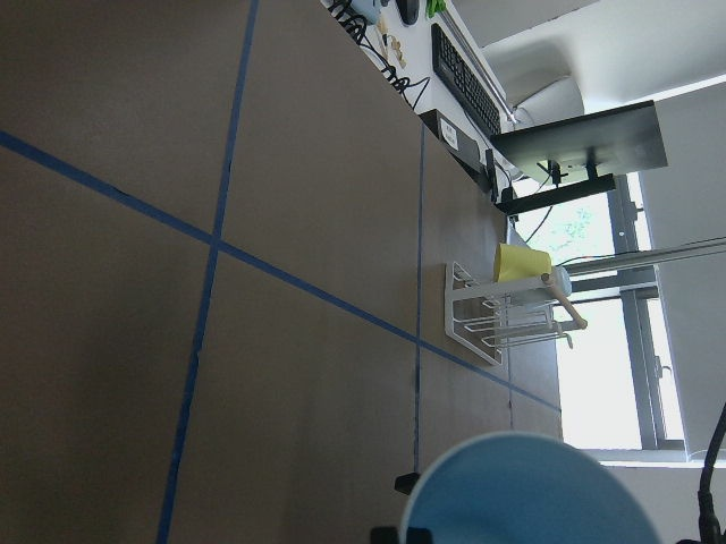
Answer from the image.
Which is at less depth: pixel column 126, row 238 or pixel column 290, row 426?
pixel column 126, row 238
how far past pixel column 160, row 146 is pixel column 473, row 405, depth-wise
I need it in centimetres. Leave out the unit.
40.1
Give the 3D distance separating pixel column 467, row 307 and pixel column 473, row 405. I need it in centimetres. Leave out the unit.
15.1
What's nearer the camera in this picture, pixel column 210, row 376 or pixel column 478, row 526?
pixel column 478, row 526
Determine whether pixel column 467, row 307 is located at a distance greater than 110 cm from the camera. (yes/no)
No
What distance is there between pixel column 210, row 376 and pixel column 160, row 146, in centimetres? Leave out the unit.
18.3
